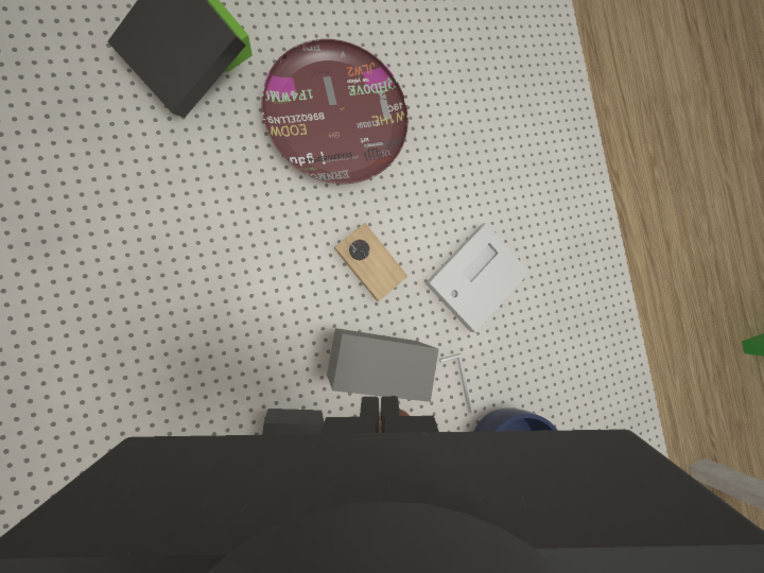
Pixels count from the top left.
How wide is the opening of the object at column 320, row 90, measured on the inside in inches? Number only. 6.3
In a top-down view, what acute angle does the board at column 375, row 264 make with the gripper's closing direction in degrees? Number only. 51
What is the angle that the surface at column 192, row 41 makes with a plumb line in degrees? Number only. 65
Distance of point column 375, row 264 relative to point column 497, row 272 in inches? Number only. 6.0
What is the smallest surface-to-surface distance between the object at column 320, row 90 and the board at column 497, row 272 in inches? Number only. 5.0
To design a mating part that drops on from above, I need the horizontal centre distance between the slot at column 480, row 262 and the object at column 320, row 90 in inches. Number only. 9.3
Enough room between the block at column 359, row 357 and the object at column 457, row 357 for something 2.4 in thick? nope
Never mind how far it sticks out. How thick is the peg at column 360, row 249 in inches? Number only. 0.9
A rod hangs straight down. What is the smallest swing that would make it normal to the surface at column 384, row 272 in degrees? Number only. 0
